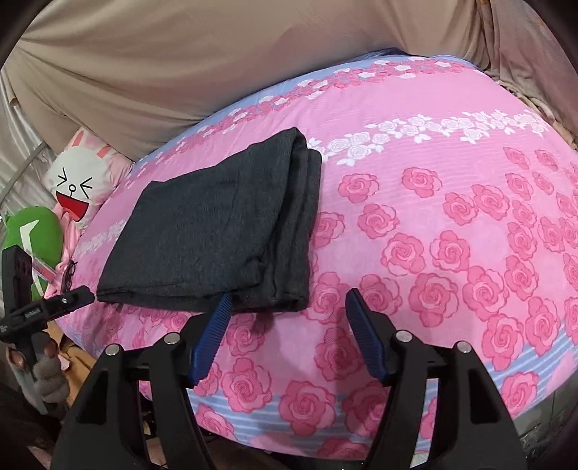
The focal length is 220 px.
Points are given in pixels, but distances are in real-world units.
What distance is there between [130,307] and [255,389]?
17.8cm

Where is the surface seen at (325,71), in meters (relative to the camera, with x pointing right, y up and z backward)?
(0.088, 0.401, -0.423)

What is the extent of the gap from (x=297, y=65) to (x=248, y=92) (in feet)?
0.501

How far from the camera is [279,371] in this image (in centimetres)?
11.7

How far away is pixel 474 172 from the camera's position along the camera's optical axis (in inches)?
5.53

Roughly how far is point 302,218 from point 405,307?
0.304 ft

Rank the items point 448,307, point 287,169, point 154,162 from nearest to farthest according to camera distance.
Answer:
point 448,307 → point 287,169 → point 154,162

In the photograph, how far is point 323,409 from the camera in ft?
0.309

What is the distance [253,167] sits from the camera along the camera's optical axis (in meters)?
0.177

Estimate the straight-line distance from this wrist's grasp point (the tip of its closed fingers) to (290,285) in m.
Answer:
0.008

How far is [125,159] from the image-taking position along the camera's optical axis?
678 millimetres

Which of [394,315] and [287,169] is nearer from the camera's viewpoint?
[394,315]

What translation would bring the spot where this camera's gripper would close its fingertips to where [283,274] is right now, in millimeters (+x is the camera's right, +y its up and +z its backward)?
(-4, 14, -2)

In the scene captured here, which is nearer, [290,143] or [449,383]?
[449,383]

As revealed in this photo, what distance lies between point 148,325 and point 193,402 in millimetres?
92

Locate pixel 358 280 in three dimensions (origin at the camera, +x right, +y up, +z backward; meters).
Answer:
(0.044, -0.027, -0.135)

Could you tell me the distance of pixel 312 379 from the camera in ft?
0.352

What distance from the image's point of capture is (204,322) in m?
0.085

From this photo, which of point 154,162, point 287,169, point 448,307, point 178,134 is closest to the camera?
point 448,307

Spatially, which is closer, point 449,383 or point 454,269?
point 449,383

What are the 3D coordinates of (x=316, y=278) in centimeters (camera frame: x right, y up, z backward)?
(1.8, -2.8, -14.7)

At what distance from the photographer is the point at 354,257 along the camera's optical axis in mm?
145

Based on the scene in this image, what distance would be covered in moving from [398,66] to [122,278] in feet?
1.955

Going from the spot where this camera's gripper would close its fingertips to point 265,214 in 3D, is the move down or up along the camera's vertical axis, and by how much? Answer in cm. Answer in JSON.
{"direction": "up", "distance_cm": 5.1}

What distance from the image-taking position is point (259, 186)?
0.528 ft

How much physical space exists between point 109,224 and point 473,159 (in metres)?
0.699

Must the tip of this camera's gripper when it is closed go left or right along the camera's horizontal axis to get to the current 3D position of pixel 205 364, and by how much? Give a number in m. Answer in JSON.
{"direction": "left", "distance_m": 0.034}
